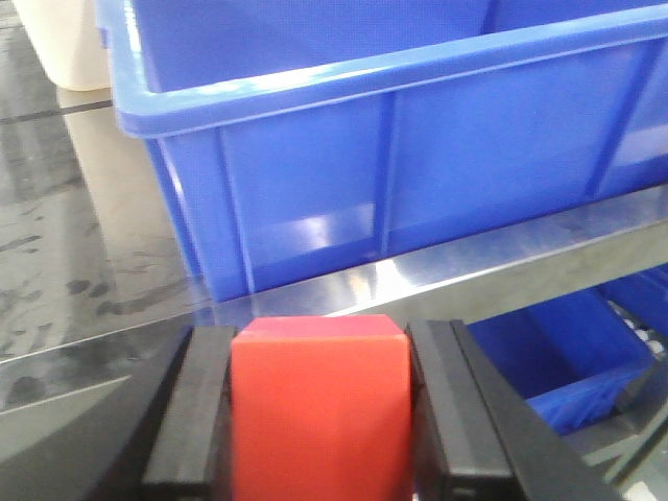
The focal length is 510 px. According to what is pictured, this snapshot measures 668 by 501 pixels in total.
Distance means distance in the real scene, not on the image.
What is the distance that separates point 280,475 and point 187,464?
29 millimetres

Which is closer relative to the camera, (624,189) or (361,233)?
(361,233)

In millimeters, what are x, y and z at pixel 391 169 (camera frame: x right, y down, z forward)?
(45, -39, 322)

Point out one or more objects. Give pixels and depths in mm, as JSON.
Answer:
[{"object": "red block", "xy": [319, 407], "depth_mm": 97}]

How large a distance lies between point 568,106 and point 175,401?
0.339 metres

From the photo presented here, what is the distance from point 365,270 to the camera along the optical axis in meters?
0.363

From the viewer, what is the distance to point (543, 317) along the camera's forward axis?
0.903 meters

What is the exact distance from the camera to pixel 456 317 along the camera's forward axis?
38.1 centimetres

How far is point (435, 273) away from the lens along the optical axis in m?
0.359

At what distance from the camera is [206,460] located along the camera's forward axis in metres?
0.074

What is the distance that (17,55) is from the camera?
2.245 feet

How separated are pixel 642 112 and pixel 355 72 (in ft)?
0.804

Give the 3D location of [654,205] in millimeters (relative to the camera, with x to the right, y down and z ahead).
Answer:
(266, -21, 410)

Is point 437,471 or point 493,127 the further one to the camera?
point 493,127

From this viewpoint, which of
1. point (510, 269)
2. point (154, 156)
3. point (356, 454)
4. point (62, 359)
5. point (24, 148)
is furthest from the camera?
point (24, 148)

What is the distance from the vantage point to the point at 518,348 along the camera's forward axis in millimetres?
895

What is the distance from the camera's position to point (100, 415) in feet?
0.261

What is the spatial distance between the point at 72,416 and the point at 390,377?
0.264 metres
